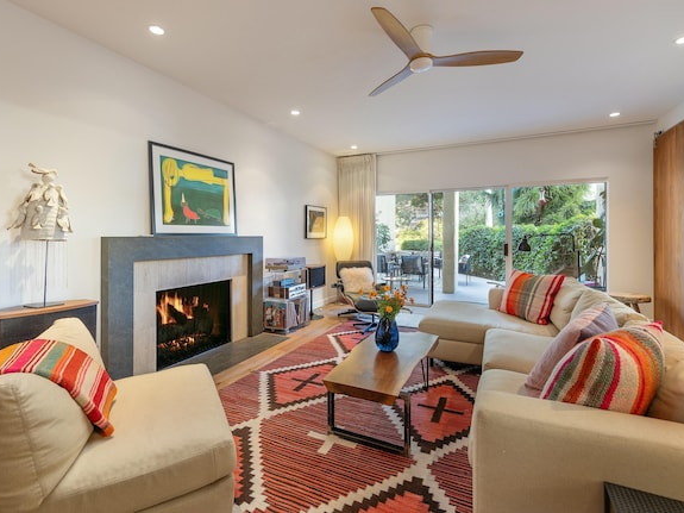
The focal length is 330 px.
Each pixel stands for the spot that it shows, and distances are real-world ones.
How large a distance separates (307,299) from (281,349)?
119 centimetres

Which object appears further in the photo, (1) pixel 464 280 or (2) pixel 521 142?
(1) pixel 464 280

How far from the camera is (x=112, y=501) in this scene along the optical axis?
1124 millimetres

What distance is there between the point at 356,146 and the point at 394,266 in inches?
89.2

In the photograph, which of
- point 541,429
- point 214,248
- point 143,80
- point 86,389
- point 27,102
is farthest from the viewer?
point 214,248

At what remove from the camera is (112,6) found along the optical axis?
2.23 m

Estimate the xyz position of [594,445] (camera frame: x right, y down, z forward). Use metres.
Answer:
(0.80, 0.60, 1.05)

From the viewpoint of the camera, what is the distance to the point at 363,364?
224 centimetres

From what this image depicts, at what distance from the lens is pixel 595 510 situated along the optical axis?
3.42ft

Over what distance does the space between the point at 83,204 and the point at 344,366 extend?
235 cm

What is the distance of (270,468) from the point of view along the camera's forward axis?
1.82m

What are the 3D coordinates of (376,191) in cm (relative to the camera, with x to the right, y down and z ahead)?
(65, -122, 620)

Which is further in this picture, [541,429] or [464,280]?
[464,280]

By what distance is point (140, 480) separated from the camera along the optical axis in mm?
1158

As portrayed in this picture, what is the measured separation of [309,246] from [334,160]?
1.86m

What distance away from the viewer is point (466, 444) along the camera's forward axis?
6.60 feet

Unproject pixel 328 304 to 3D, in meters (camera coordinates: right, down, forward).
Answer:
(-0.24, 0.87, 6.05)

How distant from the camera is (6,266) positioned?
2194 millimetres

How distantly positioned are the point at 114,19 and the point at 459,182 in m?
4.82

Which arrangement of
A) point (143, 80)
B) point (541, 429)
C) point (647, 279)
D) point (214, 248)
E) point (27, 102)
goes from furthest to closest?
point (647, 279)
point (214, 248)
point (143, 80)
point (27, 102)
point (541, 429)

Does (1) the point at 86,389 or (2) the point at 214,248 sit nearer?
(1) the point at 86,389

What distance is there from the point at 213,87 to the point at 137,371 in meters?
2.86

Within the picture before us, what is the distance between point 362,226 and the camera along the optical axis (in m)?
6.23
